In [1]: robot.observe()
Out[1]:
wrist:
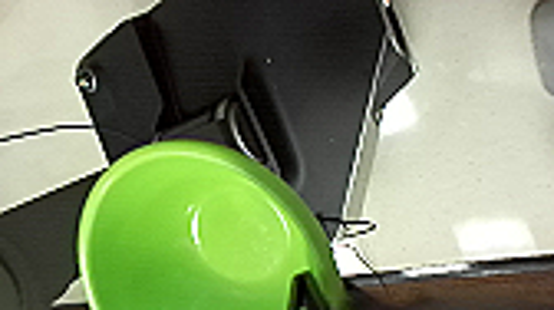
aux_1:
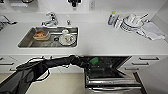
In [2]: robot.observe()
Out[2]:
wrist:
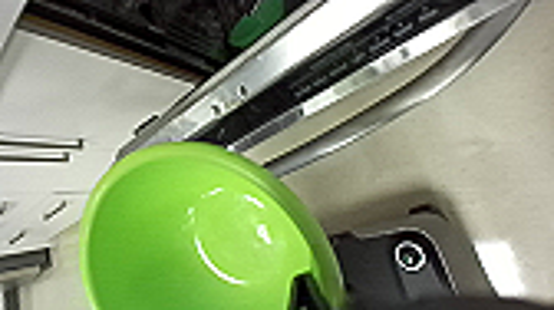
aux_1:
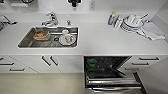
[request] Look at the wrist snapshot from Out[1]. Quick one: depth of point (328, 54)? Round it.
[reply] approx. 44cm
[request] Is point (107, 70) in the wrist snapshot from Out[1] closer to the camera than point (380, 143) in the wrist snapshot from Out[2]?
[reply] yes
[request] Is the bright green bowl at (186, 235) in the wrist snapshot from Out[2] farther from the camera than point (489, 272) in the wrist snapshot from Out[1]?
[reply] no
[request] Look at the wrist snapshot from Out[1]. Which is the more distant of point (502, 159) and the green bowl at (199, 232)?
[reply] point (502, 159)
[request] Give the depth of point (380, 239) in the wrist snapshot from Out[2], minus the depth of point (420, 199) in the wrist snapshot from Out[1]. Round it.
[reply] -11cm
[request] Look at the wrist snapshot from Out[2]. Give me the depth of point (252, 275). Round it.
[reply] approx. 20cm
